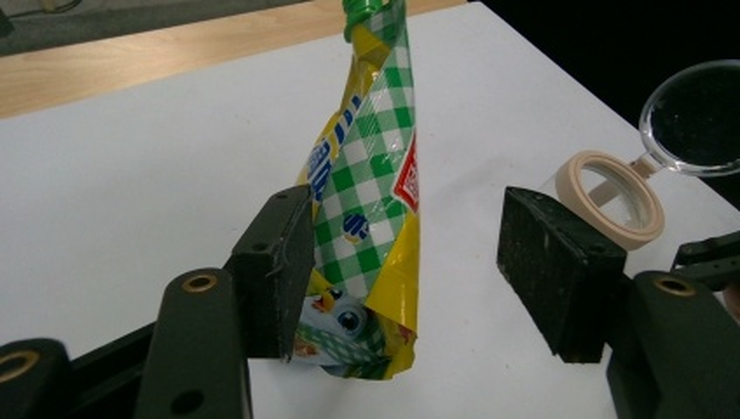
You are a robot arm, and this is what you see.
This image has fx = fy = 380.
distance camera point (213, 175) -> 0.293m
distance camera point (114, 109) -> 0.300m
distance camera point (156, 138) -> 0.296m
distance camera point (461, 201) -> 0.351m
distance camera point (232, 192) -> 0.289m
